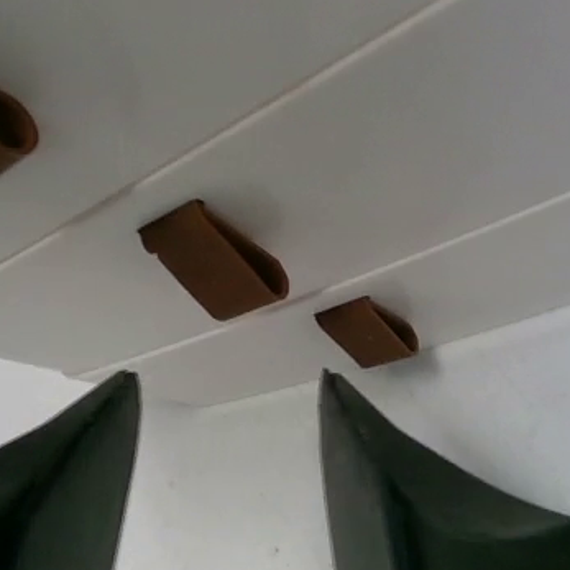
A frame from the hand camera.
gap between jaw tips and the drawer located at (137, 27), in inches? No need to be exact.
3 inches

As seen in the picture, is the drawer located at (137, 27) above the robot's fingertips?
yes

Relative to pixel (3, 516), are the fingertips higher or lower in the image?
higher

